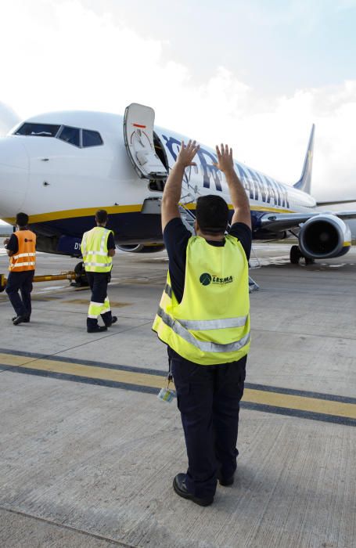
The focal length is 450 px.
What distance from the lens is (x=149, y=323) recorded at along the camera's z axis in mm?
6414

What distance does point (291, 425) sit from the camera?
10.2ft

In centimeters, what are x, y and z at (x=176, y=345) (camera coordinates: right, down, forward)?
(-1, 36, 230)

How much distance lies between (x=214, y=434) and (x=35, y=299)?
275 inches

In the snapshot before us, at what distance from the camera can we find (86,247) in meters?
6.23

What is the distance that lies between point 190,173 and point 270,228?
232 inches

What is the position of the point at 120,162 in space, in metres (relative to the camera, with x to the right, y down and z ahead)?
(-1.17, -2.28, 9.26)

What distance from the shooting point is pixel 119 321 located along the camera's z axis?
6633 millimetres

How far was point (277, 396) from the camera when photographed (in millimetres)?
3660

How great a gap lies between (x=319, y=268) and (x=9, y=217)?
11918 mm

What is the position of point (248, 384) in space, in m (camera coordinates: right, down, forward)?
(0.61, 0.96, 3.94)

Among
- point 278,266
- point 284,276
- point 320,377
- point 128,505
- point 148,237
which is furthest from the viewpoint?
point 278,266

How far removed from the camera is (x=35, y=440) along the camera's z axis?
2871mm

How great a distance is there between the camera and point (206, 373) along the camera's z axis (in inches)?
90.4

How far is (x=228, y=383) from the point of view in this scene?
2.37 metres

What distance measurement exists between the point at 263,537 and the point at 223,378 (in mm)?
726

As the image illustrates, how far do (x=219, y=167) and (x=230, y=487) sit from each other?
5.86 feet

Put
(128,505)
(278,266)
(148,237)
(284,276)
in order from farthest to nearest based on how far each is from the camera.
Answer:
(278,266), (284,276), (148,237), (128,505)

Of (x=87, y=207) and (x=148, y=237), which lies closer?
(x=87, y=207)

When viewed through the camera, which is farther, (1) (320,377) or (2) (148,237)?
(2) (148,237)

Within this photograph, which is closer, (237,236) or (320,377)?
(237,236)

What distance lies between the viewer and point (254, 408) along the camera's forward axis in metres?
3.42

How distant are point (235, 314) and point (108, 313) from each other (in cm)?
390
